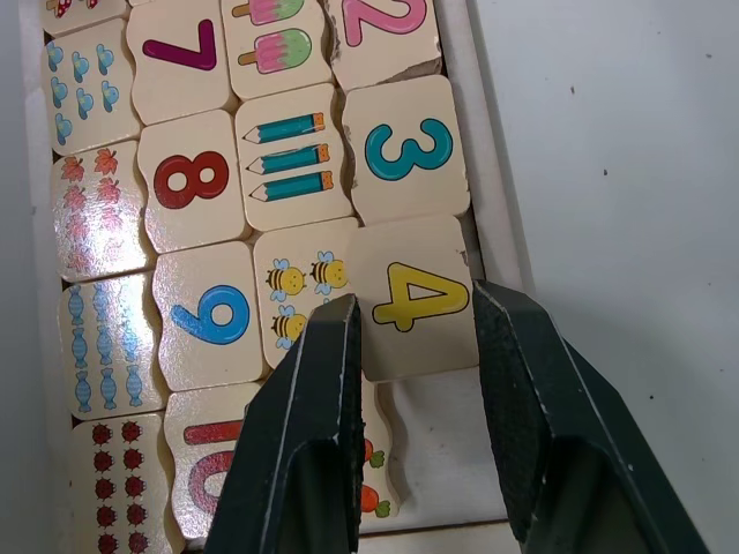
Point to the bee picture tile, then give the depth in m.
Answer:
[299,294], 0.111 m

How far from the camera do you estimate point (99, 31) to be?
0.128 meters

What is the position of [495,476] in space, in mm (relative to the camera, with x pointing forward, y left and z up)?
(104, -30, -47)

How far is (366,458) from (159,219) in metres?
0.081

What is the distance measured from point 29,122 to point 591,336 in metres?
0.168

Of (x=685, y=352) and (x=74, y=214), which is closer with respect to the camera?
(x=685, y=352)

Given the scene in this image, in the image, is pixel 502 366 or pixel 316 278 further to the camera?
pixel 316 278

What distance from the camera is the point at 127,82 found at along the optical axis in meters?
0.125

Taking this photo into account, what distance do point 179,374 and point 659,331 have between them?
0.116 metres

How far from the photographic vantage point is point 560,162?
0.107 metres

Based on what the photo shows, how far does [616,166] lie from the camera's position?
10.5cm

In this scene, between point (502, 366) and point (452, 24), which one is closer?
point (502, 366)

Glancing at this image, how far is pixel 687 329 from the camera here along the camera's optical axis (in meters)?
0.100

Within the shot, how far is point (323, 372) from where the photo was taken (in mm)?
71

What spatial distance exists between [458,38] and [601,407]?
0.093 metres

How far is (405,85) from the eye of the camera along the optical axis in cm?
11.1

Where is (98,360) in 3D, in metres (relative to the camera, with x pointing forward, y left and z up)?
(0.119, 0.072, -0.023)

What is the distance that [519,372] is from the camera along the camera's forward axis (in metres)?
0.070
